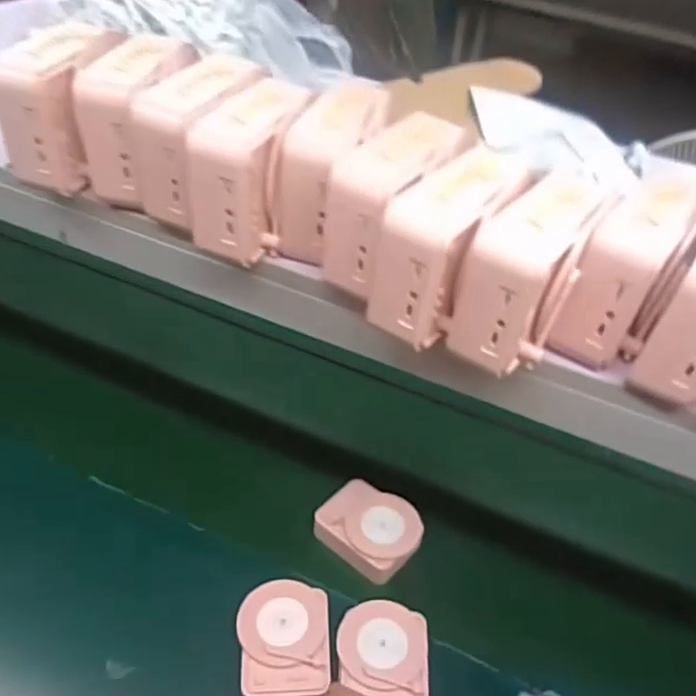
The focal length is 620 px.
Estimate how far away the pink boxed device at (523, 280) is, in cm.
40.2
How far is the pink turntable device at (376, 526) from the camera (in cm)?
84.2
